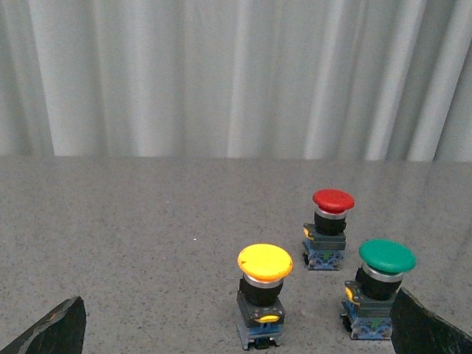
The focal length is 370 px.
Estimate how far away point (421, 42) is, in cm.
59.4
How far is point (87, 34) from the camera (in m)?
0.599
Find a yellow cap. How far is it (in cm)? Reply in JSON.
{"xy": [267, 263], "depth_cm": 25.9}
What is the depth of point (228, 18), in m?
0.577
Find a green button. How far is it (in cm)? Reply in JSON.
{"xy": [385, 255], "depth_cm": 27.0}
